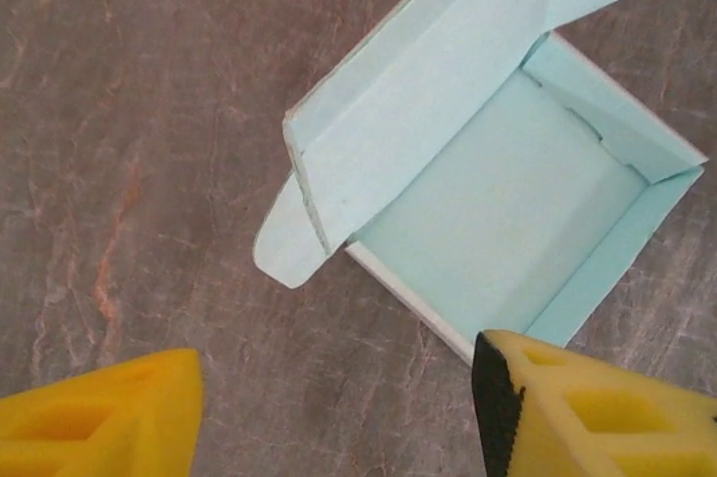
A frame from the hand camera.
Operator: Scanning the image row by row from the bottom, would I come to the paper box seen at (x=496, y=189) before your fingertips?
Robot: No.
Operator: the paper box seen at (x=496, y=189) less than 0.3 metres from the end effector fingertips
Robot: Yes.
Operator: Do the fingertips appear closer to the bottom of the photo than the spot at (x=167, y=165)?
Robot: Yes.
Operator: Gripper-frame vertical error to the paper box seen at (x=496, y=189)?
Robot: 0.069 metres down.
